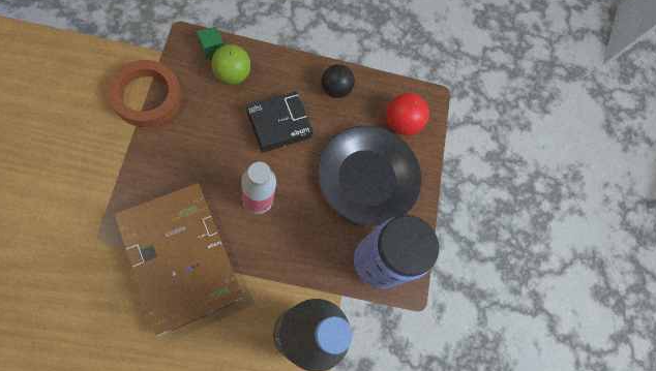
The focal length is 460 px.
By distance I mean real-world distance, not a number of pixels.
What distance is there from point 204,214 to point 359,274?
249mm

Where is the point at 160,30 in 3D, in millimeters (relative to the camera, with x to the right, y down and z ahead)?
(-649, -602, 1768)

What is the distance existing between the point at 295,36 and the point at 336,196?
4.230 feet

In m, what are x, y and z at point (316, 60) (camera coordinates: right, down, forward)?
(-0.021, -0.222, 0.817)

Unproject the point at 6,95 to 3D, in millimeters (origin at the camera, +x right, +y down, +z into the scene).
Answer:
(-507, -142, 710)

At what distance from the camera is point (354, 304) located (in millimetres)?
1572

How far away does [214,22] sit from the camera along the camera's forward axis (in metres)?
1.816

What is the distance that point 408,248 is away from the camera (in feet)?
1.922

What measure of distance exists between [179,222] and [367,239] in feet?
0.895

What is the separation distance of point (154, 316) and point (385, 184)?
40.2cm

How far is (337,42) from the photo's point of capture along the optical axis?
1878 mm

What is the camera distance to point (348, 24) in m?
1.913

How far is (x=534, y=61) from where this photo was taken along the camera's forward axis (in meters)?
2.006

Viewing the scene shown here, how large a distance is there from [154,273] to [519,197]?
151.8 cm

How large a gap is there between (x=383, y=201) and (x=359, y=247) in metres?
0.102

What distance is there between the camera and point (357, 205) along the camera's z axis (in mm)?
742

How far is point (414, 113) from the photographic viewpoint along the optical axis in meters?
0.743

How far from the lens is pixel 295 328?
0.472m
